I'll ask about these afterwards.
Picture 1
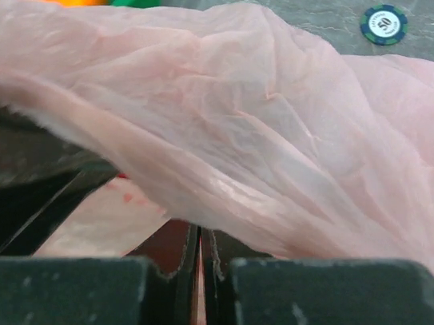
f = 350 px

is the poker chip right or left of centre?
right
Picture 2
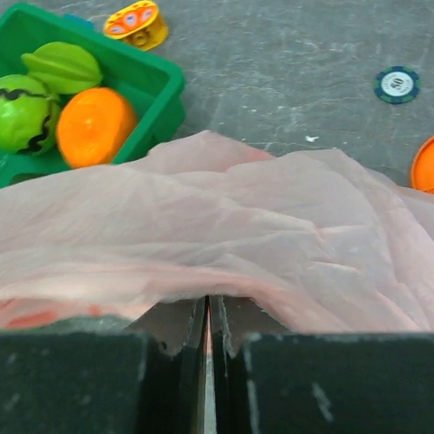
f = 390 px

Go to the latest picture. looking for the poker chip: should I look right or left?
right
